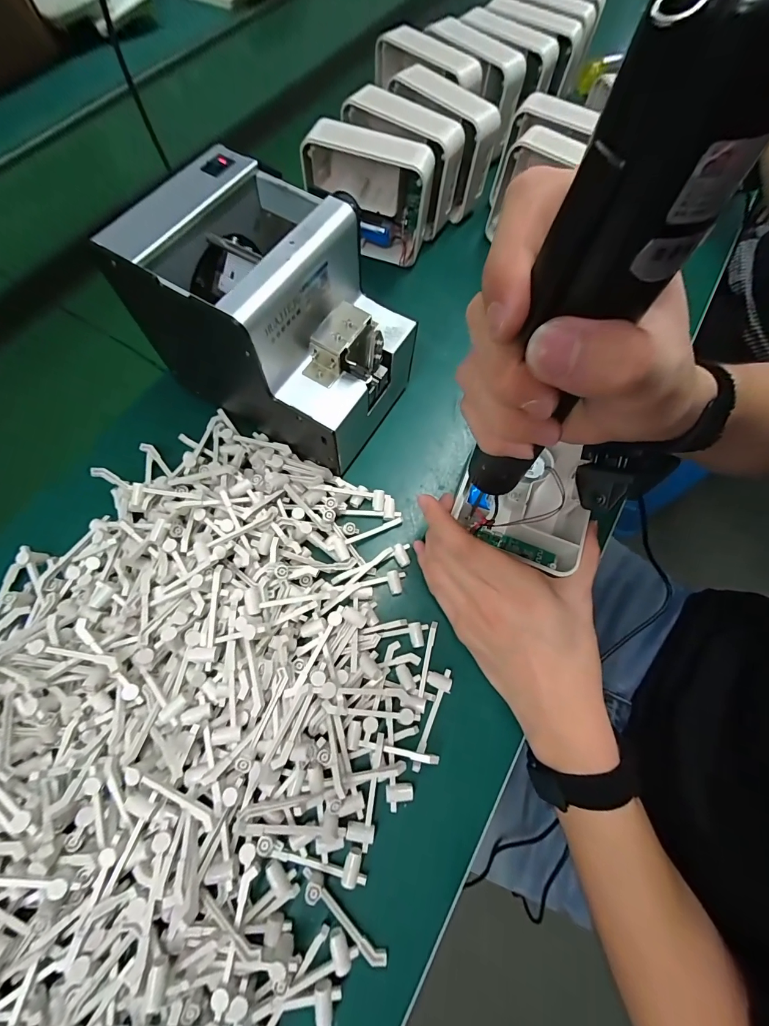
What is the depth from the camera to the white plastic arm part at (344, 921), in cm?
23.5
